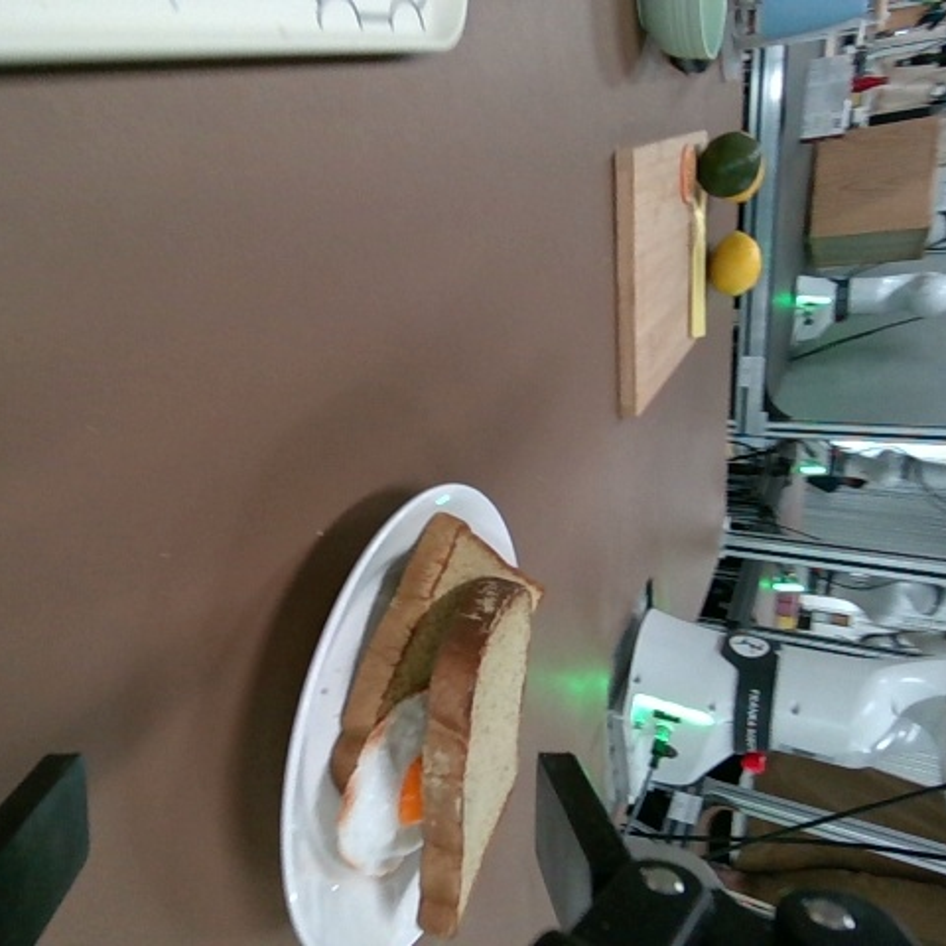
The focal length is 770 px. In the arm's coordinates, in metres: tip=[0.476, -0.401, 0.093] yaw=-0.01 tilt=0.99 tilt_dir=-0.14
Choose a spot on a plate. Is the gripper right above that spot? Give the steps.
Plate: at (339, 907)
Where the gripper would land: (45, 669)
Error right in the picture: about 0.115 m
Error up in the picture: about -0.153 m
Picture right, in the arm's axes = (cos(yaw), sin(yaw)) = (cos(-0.01), sin(-0.01)) = (1.000, -0.010)
Picture up, in the arm's axes = (-sin(yaw), cos(yaw)) = (0.010, 1.000)
Move = error right * picture right + error up * picture up = 0.115 * (1.000, -0.010) + (-0.153) * (0.010, 1.000) = (0.113, -0.154) m
Goal = tip + move = (0.476, -0.401) + (0.113, -0.154) = (0.589, -0.555) m
Distance to move = sqrt(0.113^2 + (-0.154)^2) = 0.191 m
Lined up (within 0.02 m)? 0.191 >= 0.02, so no
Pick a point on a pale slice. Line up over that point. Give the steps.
Pale slice: at (479, 675)
Where the gripper would land: (45, 669)
Error right in the picture: about 0.146 m
Error up in the picture: about -0.045 m
Picture right, in the arm's axes = (cos(yaw), sin(yaw)) = (cos(-0.01), sin(-0.01)) = (1.000, -0.010)
Picture up, in the arm's axes = (-sin(yaw), cos(yaw)) = (0.010, 1.000)
Move = error right * picture right + error up * picture up = 0.146 * (1.000, -0.010) + (-0.045) * (0.010, 1.000) = (0.146, -0.046) m
Goal = tip + move = (0.476, -0.401) + (0.146, -0.046) = (0.622, -0.447) m
Distance to move = sqrt(0.146^2 + (-0.046)^2) = 0.153 m
Lined up to begin with (within 0.02 m)? 0.153 >= 0.02, so no
